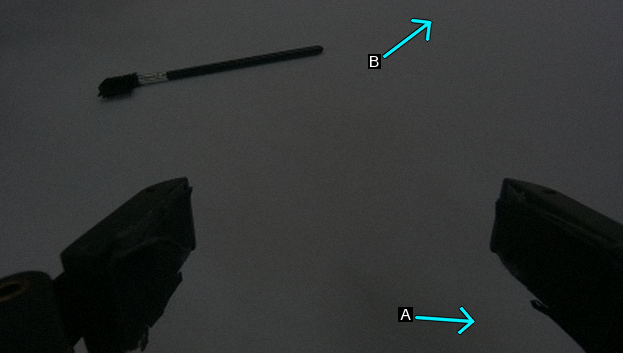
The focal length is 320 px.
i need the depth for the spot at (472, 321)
13.6cm

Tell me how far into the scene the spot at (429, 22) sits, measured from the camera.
24.7cm

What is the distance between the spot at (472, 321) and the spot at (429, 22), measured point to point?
21.4cm

